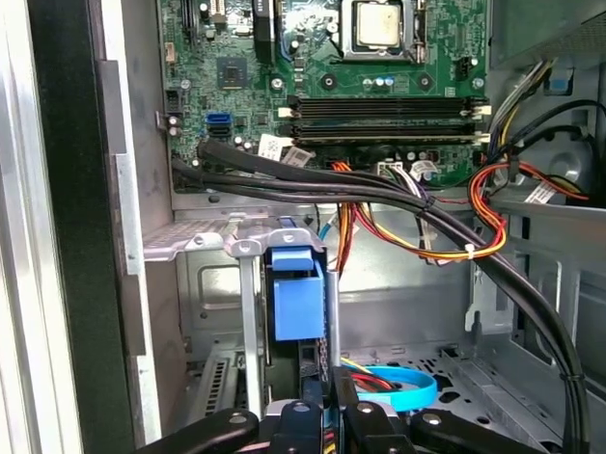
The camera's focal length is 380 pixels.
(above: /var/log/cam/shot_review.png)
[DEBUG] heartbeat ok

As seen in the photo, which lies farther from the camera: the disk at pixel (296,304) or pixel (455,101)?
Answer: Pixel (455,101)
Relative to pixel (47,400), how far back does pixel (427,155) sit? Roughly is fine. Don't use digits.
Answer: Sixteen centimetres
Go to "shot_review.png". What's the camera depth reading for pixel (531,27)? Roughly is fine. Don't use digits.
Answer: Twenty-six centimetres
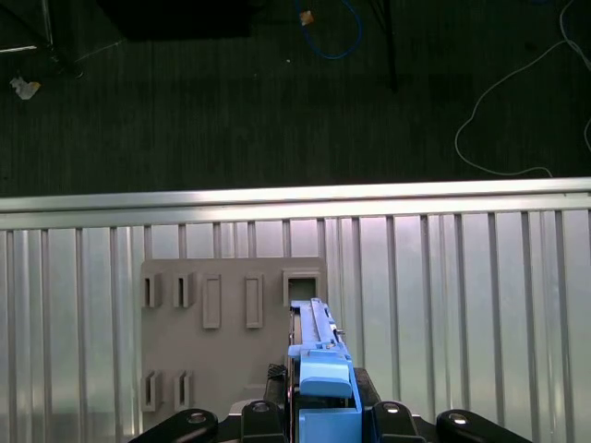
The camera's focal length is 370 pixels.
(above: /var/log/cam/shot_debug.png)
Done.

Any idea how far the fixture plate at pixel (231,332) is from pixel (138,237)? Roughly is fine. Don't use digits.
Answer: Fifteen centimetres
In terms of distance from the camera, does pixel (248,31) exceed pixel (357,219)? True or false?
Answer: True
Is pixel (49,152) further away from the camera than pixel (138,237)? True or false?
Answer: True
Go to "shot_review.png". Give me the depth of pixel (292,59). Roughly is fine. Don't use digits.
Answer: Twenty-eight centimetres
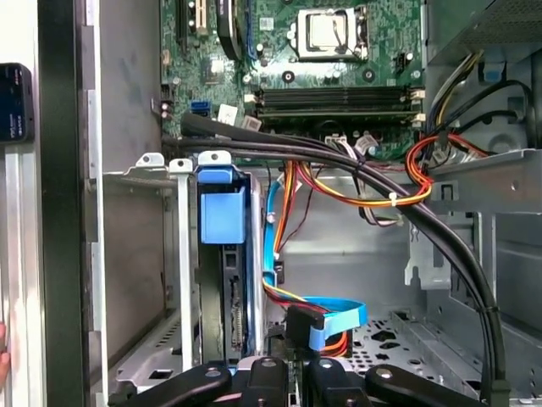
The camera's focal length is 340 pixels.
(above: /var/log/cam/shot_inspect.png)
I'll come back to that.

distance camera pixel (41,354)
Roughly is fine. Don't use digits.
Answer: Thirty-four centimetres
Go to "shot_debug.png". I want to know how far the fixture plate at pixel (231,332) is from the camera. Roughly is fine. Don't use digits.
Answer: Forty centimetres
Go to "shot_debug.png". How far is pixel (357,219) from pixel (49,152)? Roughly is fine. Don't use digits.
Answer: One hundred twenty-two centimetres
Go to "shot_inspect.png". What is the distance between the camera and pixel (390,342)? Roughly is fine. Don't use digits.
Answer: Twenty-seven centimetres
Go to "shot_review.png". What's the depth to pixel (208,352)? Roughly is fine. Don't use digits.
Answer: Thirty-one centimetres
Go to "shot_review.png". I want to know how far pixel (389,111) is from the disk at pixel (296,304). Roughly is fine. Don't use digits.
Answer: Nineteen centimetres
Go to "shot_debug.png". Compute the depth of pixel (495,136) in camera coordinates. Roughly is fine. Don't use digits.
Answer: One hundred twenty-five centimetres
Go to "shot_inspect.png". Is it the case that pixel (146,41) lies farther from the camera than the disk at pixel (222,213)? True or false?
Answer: True
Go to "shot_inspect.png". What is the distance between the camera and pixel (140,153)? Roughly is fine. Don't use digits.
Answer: Twenty-seven centimetres
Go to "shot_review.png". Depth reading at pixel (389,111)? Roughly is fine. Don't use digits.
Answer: Twenty-nine centimetres
